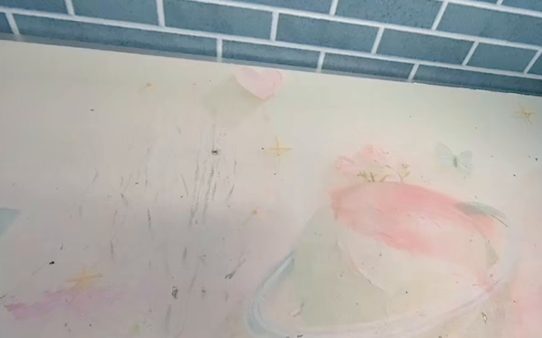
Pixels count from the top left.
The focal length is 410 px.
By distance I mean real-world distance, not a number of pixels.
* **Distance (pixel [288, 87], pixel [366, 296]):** 23.4cm.
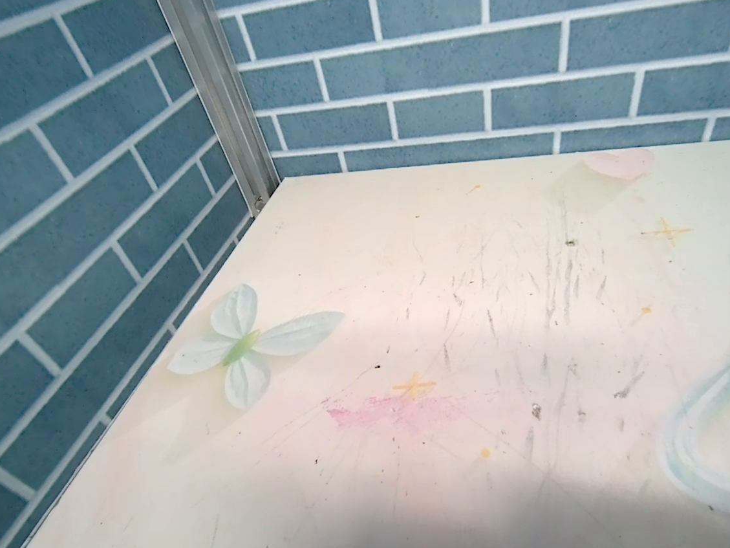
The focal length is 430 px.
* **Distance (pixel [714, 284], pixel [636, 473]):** 13.0cm.
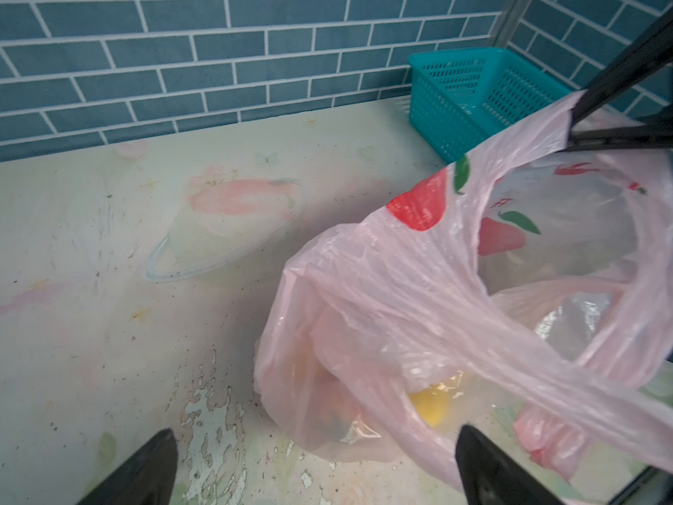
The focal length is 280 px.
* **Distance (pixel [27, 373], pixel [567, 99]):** 51.4cm.
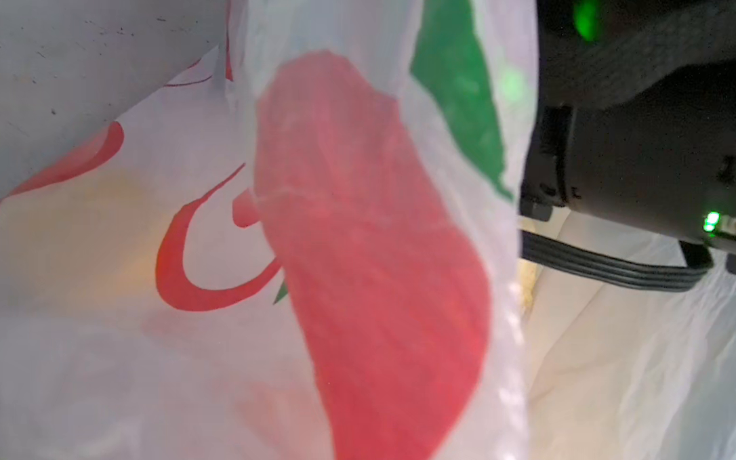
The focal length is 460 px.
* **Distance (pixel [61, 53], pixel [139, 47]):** 3.4cm.
